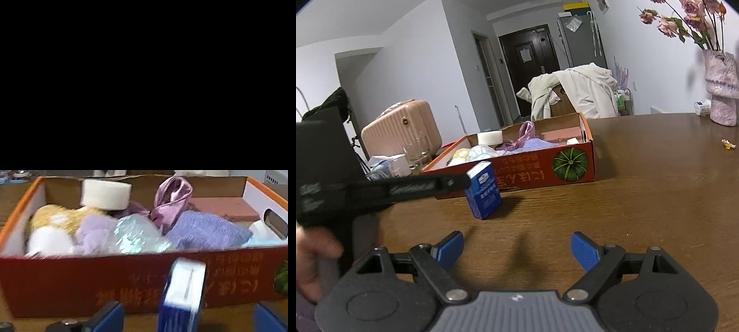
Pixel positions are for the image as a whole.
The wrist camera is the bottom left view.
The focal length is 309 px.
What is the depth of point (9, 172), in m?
2.710
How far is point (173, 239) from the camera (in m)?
0.320
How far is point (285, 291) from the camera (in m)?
0.312
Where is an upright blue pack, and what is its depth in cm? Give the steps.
Position in the image: (178, 319)
Edges: (158, 312), (198, 322)
Size in pixels = √((198 − 158)² + (322 − 312)²) = 41 px
Physical size ≈ 2.6 cm
Distance from the camera = focal length × physical size / size in pixels = 309 × 2.6 / 41 = 19.6 cm
